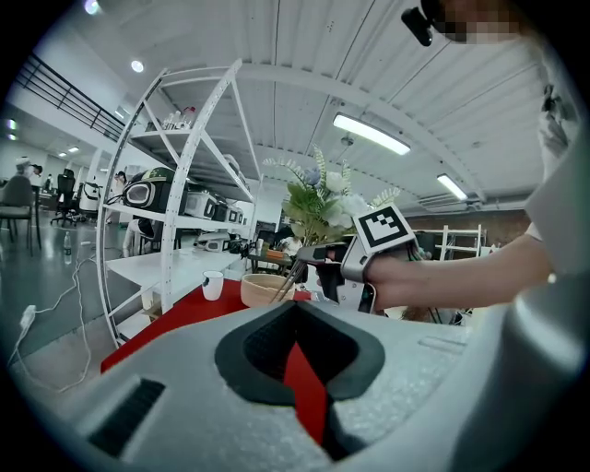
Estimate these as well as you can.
[INFO] which nearer the wooden bowl at (264, 289) vs the point at (349, 272): point at (349, 272)
[INFO] closer to viewer the point at (397, 275) vs the point at (294, 123): point at (397, 275)
[INFO] the point at (313, 111) observed depth (centimetres): 174
